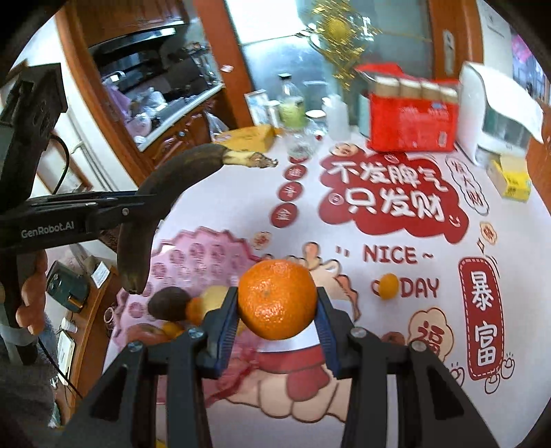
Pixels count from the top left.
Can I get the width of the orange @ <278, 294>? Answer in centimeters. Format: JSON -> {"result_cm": 4.1}
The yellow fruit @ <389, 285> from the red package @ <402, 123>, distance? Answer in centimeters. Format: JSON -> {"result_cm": 39.4}
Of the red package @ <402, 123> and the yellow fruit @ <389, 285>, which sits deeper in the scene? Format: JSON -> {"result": "red package"}
